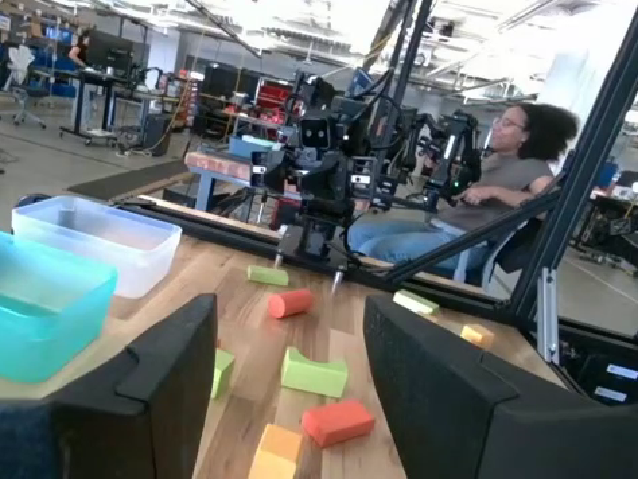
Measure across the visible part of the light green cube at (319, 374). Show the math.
Real size ≈ 6.4 cm
Edge pixels: (282, 365), (346, 381)
Size in pixels = √((346 - 282)² + (381 - 365)²) = 66 px
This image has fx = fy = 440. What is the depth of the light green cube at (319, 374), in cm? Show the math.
Distance from the camera = focal length × real size / size in pixels = 440 × 6.4 / 66 = 42.7 cm
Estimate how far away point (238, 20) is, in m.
4.23
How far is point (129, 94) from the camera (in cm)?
459.8
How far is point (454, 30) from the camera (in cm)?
419.5
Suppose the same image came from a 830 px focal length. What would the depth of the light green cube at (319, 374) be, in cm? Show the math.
Distance from the camera = focal length × real size / size in pixels = 830 × 6.4 / 66 = 80.5 cm
